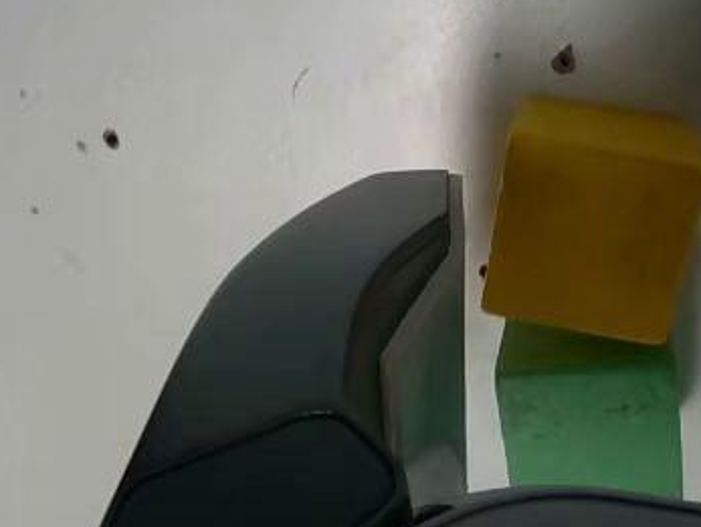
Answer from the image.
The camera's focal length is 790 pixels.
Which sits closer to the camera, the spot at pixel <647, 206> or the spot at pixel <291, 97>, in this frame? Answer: Closer: the spot at pixel <647, 206>
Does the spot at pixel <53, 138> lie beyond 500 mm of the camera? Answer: No.
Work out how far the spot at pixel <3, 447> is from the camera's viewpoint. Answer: Its depth is about 282 mm.
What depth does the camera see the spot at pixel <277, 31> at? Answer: 200 mm.
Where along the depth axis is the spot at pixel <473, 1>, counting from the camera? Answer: Close to 184 mm.
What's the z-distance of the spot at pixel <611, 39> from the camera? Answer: About 178 mm.
